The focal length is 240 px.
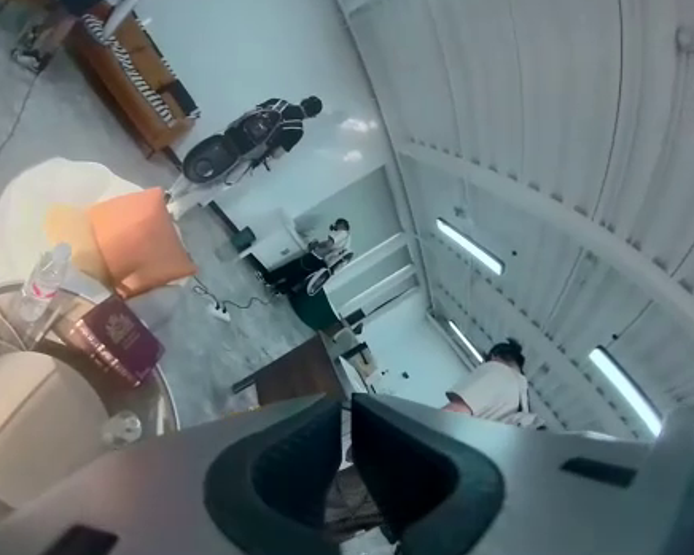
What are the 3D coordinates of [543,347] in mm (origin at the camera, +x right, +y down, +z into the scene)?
(2739, 986, 2749)

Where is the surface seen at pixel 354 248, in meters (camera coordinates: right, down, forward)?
(0.138, -0.544, 4.515)

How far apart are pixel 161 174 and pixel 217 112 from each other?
1.04 metres

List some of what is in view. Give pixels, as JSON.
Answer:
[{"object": "clear bottle", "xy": [46, 277]}, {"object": "small glass", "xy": [120, 426]}, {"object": "beige container", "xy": [23, 407]}]

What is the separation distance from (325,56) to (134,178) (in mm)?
2658

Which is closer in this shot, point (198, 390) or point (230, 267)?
point (198, 390)

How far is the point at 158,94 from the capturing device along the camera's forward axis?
1.77 m

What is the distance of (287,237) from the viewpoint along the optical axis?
3.26m

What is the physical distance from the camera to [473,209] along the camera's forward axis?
282.3cm

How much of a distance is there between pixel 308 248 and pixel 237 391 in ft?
7.58

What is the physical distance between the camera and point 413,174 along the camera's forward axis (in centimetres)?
366.3

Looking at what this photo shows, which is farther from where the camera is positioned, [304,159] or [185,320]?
[304,159]

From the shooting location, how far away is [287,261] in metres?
3.46

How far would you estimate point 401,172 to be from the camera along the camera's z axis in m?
3.75

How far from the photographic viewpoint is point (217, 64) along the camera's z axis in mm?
2020

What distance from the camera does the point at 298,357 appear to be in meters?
1.48

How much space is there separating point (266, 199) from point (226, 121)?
1.18 meters

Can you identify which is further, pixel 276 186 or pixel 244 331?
pixel 276 186
